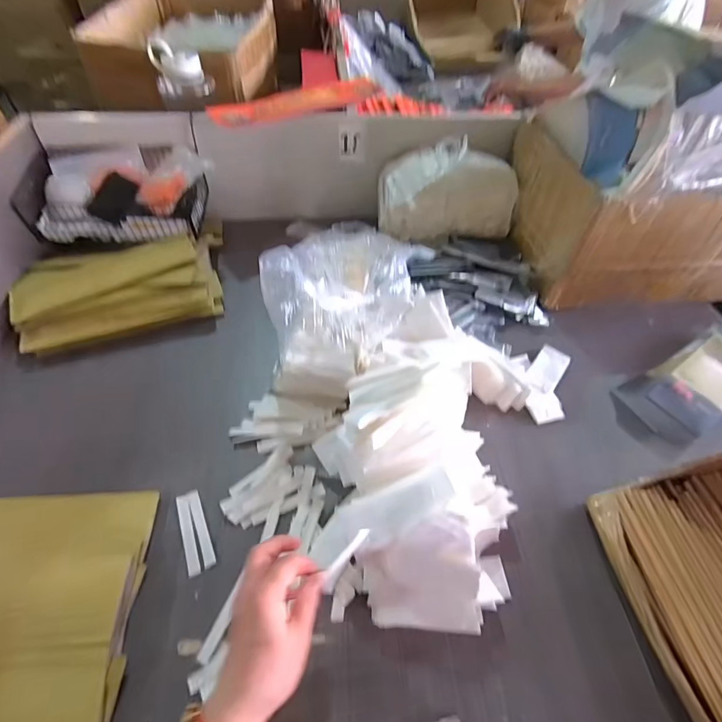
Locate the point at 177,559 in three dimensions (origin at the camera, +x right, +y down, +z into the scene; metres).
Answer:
(-0.205, 0.222, 0.468)

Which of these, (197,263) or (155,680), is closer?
(155,680)

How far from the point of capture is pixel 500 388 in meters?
0.592

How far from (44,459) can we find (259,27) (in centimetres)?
96.4

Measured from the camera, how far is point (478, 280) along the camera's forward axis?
0.721 meters

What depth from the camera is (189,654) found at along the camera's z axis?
0.414 m

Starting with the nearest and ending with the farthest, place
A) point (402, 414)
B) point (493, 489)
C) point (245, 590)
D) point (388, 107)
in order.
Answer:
point (245, 590)
point (402, 414)
point (493, 489)
point (388, 107)

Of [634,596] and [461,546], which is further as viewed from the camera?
[634,596]

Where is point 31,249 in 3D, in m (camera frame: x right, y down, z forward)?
(-0.541, -0.184, 0.689)

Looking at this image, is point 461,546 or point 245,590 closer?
point 245,590

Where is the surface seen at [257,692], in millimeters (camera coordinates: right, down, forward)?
(-74, 240, 303)

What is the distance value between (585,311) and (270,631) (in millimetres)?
675

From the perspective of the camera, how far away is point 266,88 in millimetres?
1028

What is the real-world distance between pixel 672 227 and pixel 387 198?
0.458 meters

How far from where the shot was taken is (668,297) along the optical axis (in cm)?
74.1

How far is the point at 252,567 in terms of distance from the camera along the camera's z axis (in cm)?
36.4

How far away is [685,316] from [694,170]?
262mm

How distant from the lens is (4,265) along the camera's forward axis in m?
0.637

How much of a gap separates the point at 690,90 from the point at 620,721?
72.9 cm

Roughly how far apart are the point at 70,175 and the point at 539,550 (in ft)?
2.889

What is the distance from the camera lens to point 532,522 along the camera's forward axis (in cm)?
49.4

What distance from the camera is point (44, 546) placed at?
0.449 meters

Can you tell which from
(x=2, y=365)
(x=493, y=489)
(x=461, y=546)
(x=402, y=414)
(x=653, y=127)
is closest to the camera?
(x=461, y=546)
